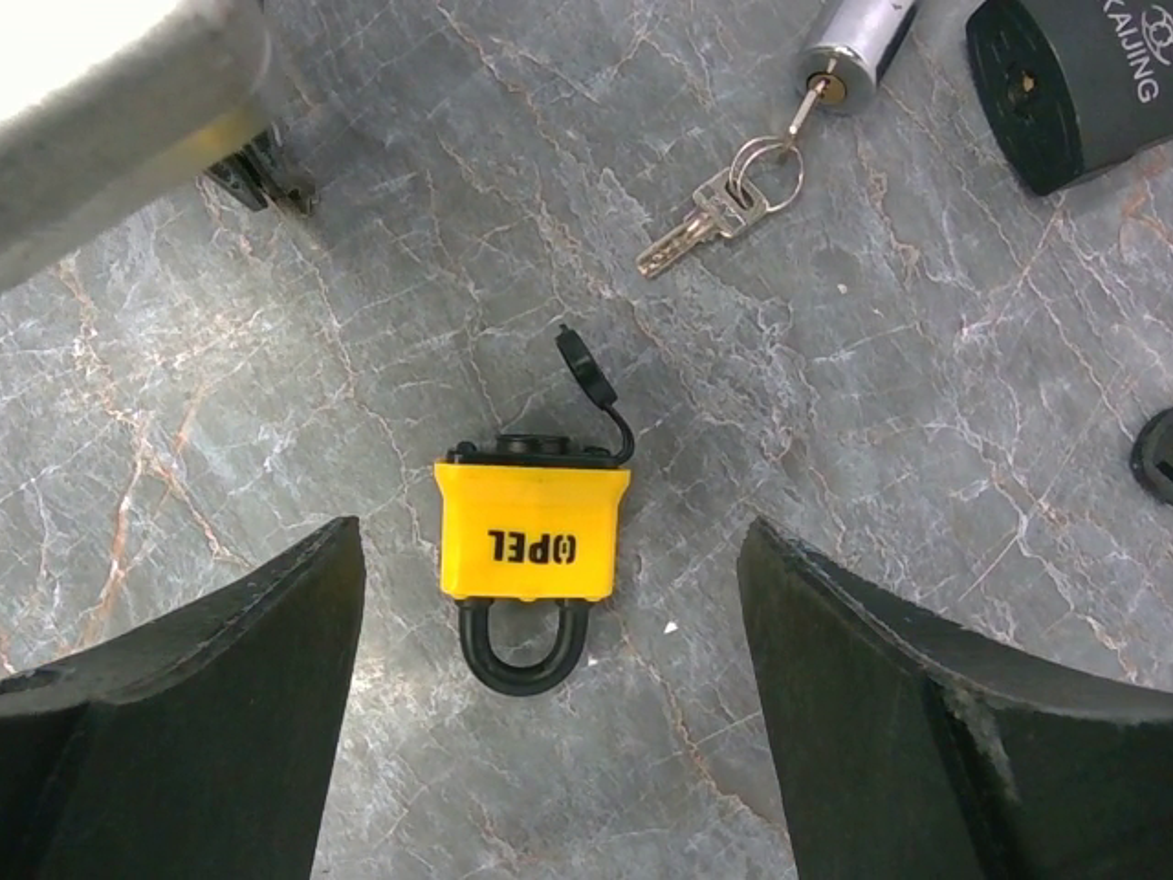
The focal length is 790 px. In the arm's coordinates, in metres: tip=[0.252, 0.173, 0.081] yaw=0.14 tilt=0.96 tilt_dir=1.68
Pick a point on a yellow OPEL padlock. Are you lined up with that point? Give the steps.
Yellow OPEL padlock: pixel (528, 523)
Spot straight below the gripper: (545, 524)
Gap right in the image: about -0.004 m
Gap up in the image: about 0.001 m
Image right, in the arm's axes = (cos(yaw), sin(yaw)) = (cos(0.14), sin(0.14)) = (0.990, 0.140)
Image up, in the arm's axes = (-sin(yaw), cos(yaw)) = (-0.140, 0.990)
Move = gap right * image right + gap up * image up = -0.004 * (0.990, 0.140) + 0.001 * (-0.140, 0.990) = (-0.004, 0.000) m
Goal = tip + move = (0.252, 0.173) + (-0.004, 0.000) = (0.248, 0.173) m
Distance to move = sqrt((-0.004)^2 + 0.000^2) = 0.004 m
Lined up (within 0.02 m)? 0.004 < 0.02, so yes
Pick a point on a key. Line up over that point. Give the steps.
Key: pixel (728, 200)
Spot straight below the gripper: (545, 524)
Gap right in the image: about 0.053 m
Gap up in the image: about 0.091 m
Image right, in the arm's axes = (cos(yaw), sin(yaw)) = (cos(0.14), sin(0.14)) = (0.990, 0.140)
Image up, in the arm's axes = (-sin(yaw), cos(yaw)) = (-0.140, 0.990)
Move = gap right * image right + gap up * image up = 0.053 * (0.990, 0.140) + 0.091 * (-0.140, 0.990) = (0.040, 0.098) m
Goal = tip + move = (0.252, 0.173) + (0.040, 0.098) = (0.292, 0.271) m
Distance to move = sqrt(0.040^2 + 0.098^2) = 0.106 m
Lined up to begin with (within 0.02 m)? 0.106 >= 0.02, so no
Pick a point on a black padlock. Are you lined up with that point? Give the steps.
Black padlock: pixel (1100, 81)
Spot straight below the gripper: (545, 524)
Gap right in the image: about 0.146 m
Gap up in the image: about 0.116 m
Image right, in the arm's axes = (cos(yaw), sin(yaw)) = (cos(0.14), sin(0.14)) = (0.990, 0.140)
Image up, in the arm's axes = (-sin(yaw), cos(yaw)) = (-0.140, 0.990)
Move = gap right * image right + gap up * image up = 0.146 * (0.990, 0.140) + 0.116 * (-0.140, 0.990) = (0.128, 0.135) m
Goal = tip + move = (0.252, 0.173) + (0.128, 0.135) = (0.380, 0.308) m
Distance to move = sqrt(0.128^2 + 0.135^2) = 0.186 m
Lined up (within 0.02 m)? 0.186 >= 0.02, so no
